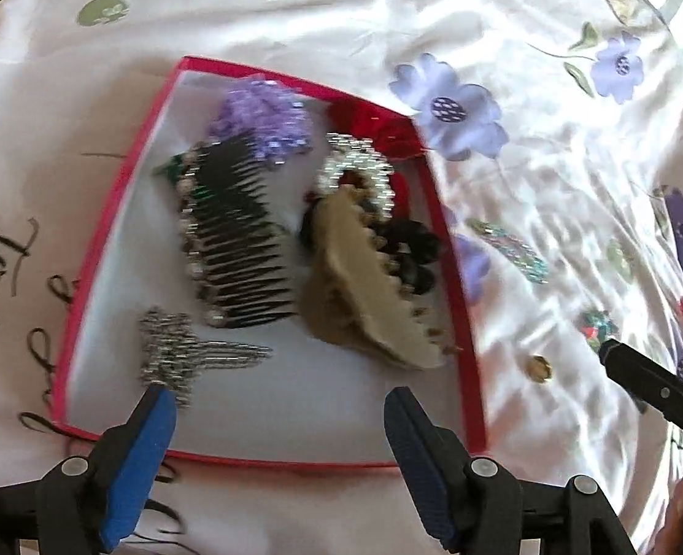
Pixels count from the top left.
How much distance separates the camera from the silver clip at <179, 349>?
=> Estimated at 0.164 meters.
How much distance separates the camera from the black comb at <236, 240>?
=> Estimated at 0.189 meters.
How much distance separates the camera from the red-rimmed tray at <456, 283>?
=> Estimated at 0.241 meters.
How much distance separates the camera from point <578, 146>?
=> Estimated at 0.499 meters.
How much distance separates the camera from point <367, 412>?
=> Estimated at 0.190 meters.
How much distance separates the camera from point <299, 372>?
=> Estimated at 0.187 meters.
